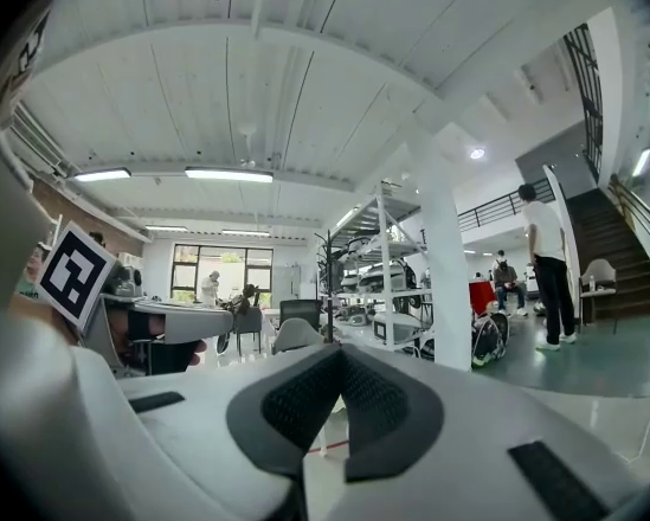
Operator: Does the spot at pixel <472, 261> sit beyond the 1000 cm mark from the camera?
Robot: No.
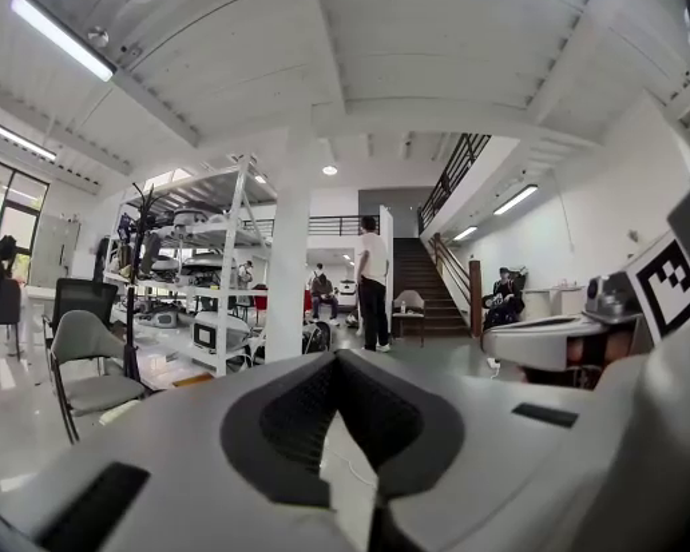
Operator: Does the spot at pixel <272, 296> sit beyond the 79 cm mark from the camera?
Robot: Yes.
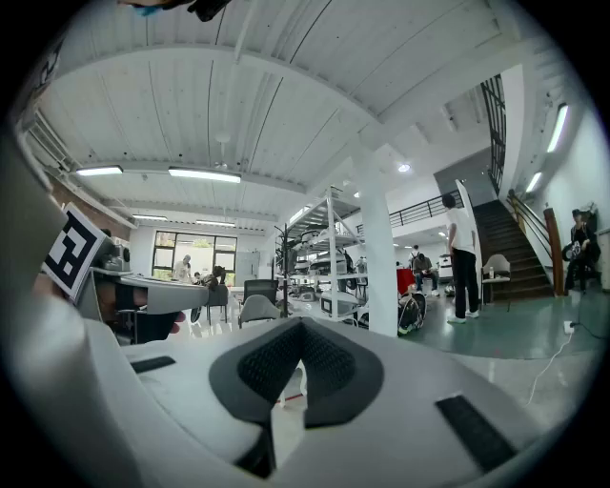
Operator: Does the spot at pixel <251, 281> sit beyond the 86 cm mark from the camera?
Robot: Yes.
